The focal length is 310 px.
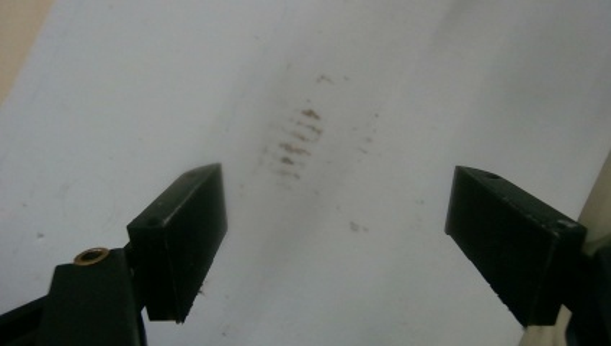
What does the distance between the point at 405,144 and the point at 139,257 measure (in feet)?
0.772

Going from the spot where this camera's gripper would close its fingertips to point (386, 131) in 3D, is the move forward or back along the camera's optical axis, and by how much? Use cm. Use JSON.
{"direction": "forward", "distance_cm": 15.4}

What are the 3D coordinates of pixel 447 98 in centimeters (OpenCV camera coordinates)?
(12.1, -6.4, 26.6)

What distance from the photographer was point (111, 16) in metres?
0.287

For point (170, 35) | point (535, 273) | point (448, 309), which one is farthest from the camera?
point (170, 35)

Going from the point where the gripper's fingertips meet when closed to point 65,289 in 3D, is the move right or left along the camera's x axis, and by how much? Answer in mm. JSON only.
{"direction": "left", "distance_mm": 55}

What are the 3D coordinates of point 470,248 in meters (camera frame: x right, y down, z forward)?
(0.050, 0.023, 0.094)

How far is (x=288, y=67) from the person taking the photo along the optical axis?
275mm

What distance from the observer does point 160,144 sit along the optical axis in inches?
10.94

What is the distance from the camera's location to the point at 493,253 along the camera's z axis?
0.083 m

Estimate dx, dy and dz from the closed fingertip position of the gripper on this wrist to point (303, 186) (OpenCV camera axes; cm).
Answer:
(-1.2, 0.4, 15.5)

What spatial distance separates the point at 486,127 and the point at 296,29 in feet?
0.606

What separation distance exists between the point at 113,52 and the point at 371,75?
23.5 centimetres

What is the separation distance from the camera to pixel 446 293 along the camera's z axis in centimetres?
25.8

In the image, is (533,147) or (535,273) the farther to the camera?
(533,147)

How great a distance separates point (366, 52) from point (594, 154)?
0.682ft

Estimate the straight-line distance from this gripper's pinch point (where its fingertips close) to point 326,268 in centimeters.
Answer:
16.8

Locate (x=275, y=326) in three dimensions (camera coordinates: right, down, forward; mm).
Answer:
(-25, 130, 264)

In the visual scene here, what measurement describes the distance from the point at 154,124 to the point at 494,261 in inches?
10.96

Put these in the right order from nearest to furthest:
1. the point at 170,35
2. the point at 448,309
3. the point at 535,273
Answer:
the point at 535,273 < the point at 448,309 < the point at 170,35

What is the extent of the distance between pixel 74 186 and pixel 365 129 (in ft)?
0.871

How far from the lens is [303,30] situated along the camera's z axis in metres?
0.276

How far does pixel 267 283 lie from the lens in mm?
266

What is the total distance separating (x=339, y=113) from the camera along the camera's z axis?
0.271 metres

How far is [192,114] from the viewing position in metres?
0.278

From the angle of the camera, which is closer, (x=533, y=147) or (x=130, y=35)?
(x=533, y=147)
